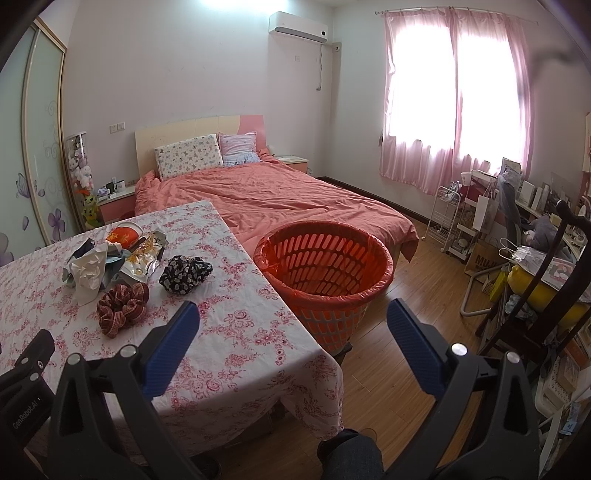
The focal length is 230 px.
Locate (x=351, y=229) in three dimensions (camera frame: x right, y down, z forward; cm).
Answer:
(13.9, -2.8, 54.6)

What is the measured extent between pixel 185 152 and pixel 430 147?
2515 mm

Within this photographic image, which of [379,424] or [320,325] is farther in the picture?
[379,424]

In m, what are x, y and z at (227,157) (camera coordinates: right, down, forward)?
(-0.697, -0.881, 2.201)

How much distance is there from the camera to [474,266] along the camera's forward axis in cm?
146.1

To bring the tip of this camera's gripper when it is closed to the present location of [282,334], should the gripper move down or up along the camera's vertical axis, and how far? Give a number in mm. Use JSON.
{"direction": "down", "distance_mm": 82}

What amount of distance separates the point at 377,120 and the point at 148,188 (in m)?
2.670

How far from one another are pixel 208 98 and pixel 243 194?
147.7 cm

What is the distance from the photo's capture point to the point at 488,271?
1.331 m

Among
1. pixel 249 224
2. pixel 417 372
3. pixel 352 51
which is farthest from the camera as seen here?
pixel 352 51

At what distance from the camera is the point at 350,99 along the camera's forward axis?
8.661 feet

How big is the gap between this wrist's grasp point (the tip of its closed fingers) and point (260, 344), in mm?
163

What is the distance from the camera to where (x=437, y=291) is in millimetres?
1364

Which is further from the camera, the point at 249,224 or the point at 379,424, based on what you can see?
the point at 249,224

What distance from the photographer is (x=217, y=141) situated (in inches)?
85.48

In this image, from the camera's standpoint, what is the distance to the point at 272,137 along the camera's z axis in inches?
106.31

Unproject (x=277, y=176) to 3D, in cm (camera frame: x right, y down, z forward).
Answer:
(-13.9, -55.4, 189.1)

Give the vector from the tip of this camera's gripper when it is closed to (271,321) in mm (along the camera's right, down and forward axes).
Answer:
(-31, 70, 162)

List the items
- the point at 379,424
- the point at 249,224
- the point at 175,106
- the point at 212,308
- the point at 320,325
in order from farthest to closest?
the point at 175,106
the point at 249,224
the point at 379,424
the point at 320,325
the point at 212,308

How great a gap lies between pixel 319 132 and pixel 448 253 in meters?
2.401

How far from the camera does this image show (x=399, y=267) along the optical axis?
162.4cm

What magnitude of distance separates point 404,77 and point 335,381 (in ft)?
9.399

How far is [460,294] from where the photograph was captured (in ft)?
4.311

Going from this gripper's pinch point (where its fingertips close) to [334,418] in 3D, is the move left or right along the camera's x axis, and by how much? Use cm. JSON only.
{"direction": "right", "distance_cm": 6.5}

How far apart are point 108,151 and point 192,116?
1.010 meters

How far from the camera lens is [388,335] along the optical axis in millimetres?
1076

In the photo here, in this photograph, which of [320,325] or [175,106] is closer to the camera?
[320,325]
